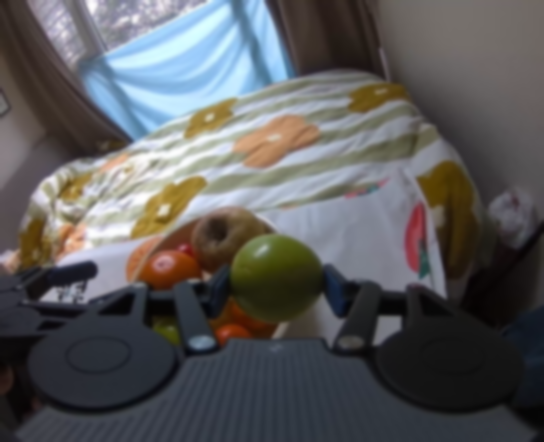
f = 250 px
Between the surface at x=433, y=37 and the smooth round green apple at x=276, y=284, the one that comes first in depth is the smooth round green apple at x=276, y=284.
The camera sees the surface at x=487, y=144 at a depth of 0.536 metres.
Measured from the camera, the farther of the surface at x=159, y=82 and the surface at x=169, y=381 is the surface at x=159, y=82.
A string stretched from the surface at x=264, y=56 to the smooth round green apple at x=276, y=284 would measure 1.499 metres.
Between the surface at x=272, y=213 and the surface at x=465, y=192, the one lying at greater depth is the surface at x=465, y=192.
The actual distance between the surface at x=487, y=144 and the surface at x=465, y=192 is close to 0.307 metres.
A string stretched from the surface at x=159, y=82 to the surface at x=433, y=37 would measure 1.485 metres.
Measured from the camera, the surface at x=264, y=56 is 1.295 metres away.
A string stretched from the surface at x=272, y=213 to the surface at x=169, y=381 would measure 0.277 metres.
